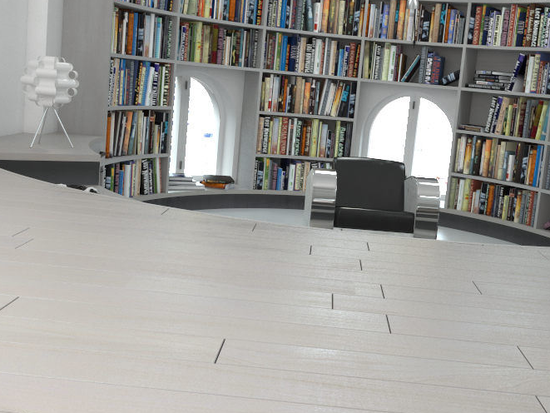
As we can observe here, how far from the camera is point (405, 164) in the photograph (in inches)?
286

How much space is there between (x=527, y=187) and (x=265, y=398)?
5357 millimetres

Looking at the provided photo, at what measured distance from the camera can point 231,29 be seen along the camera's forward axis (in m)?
6.71

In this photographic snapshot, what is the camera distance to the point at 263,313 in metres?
1.66

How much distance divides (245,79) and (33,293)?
543 cm

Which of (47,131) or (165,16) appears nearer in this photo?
(47,131)

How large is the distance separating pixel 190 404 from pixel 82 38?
175 inches

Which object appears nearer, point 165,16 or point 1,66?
point 1,66

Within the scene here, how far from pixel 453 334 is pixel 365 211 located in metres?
3.05

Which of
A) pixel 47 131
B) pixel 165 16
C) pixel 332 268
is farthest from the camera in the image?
pixel 165 16

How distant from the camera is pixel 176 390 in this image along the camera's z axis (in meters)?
1.24

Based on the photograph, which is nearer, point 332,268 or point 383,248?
point 332,268

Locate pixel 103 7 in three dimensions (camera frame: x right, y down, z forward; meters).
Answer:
(-1.19, -1.38, 5.13)

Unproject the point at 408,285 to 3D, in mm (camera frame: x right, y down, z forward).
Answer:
(364, 213, 1999)

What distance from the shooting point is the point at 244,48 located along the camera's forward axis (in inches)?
260

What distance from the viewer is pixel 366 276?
2.05 metres

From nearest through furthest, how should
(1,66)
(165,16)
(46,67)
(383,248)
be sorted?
(383,248), (46,67), (1,66), (165,16)

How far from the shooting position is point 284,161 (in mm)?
7025

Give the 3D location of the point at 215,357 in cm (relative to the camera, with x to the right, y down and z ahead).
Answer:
(-11, 28, 139)

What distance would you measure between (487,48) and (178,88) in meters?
10.0

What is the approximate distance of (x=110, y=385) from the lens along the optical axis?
4.05ft

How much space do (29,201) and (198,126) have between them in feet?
80.0

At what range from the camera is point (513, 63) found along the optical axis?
6501 mm
